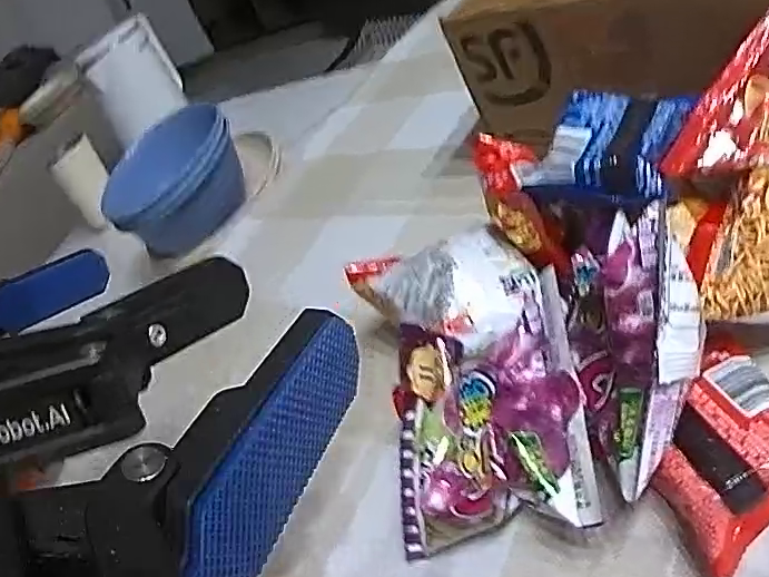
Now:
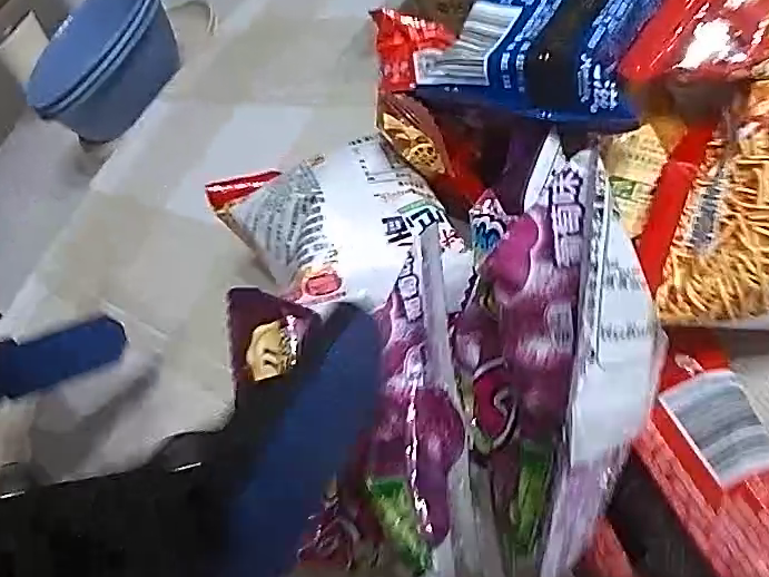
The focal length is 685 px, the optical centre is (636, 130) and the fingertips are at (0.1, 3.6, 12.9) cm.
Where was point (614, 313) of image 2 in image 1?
[677, 296]
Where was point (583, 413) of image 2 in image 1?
[664, 357]
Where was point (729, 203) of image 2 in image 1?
[739, 243]
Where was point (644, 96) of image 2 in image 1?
[678, 185]
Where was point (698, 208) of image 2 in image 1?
[719, 251]
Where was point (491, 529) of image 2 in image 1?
[598, 462]
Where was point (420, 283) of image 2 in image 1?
[541, 309]
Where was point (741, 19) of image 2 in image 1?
[739, 129]
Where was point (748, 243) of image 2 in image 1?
[753, 264]
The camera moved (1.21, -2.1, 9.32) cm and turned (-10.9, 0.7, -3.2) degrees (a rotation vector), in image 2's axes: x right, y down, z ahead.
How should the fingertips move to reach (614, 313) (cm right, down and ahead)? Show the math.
Same point in image 1: (677, 296)
Lens distortion: small
Without the rotation = (677, 296) rotated by (10.9, -0.7, 3.2) degrees = (662, 164)
Parallax in y = 164 - 313 = -149 px
Pixels from centre = 164 - 130 = 34 px
Depth = (focal length * move down - pixels from centre * move ahead) / parallax = (685 * (-2.1) - 34 * 9.32) / (-149) = (-1438.5 - 316.88) / (-149) = -1755.38 / (-149) = 11.8 cm
Right of the camera = (x - centre x) * depth / focal length = (614 - 636) * 11.8 / 685 = -0.4 cm
Down from the camera = (y - centre y) * depth / focal length = (313 - 130) * 11.8 / 685 = 3.2 cm
Offset = (right, down, depth) - fingertips = (-0.4, 3.2, 11.8) - (0.1, 3.6, 12.9) = (-0.5, -0.4, -1.1) cm
Between the fingers? yes
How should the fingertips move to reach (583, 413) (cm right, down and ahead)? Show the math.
Same point in image 1: (664, 357)
Lens distortion: large, but it mostly cancels out here
Without the rotation = (664, 357) rotated by (10.9, -0.7, 3.2) degrees = (646, 220)
Parallax in y = 220 - 413 = -193 px
Pixels from centre = 220 - 130 = 90 px
Depth = (focal length * move down - pixels from centre * move ahead) / parallax = (685 * (-2.1) - 90 * 9.32) / (-193) = (-1438.5 - 838.8) / (-193) = -2277.3 / (-193) = 11.8 cm
Right of the camera ~ -1.0 cm
Down from the camera ~ 5.2 cm
Offset = (right, down, depth) - fingertips = (-1.0, 5.2, 11.8) - (0.1, 3.6, 12.9) = (-1.1, 1.6, -1.1) cm
Between the fingers? maybe
